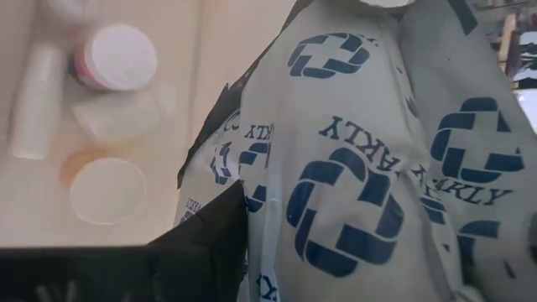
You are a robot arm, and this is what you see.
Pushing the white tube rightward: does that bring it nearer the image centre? yes
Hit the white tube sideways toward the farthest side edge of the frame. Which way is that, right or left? right
